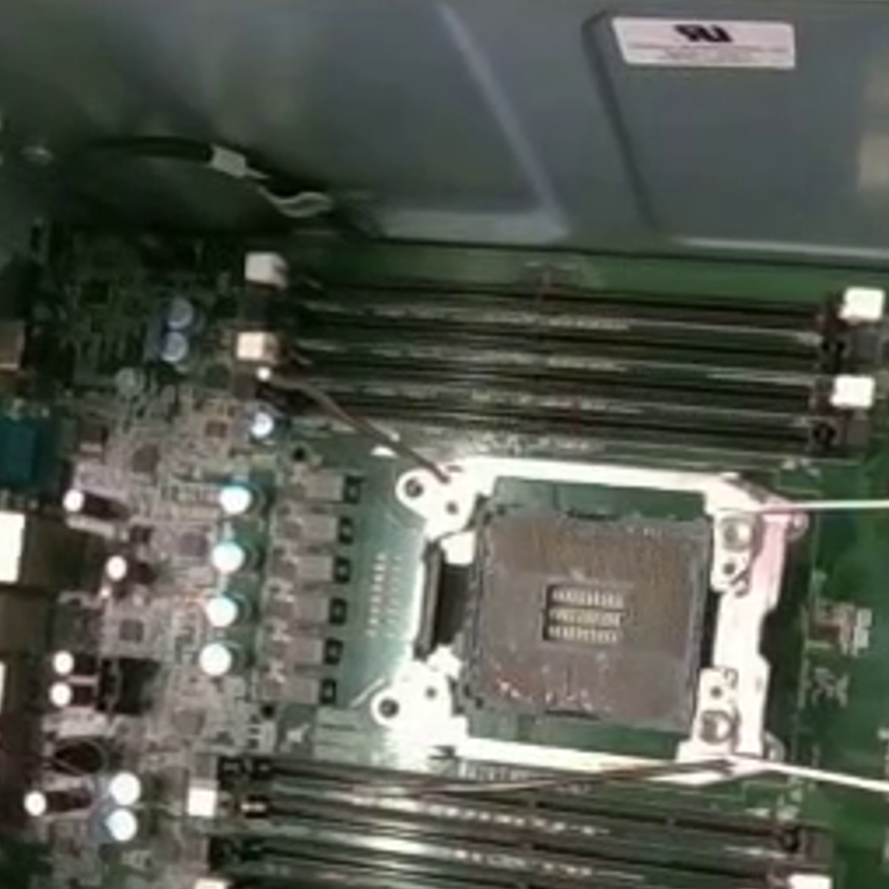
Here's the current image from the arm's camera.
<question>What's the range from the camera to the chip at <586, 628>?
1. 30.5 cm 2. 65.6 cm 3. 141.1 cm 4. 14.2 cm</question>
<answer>1</answer>
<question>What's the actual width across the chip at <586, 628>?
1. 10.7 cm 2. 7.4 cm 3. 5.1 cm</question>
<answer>3</answer>
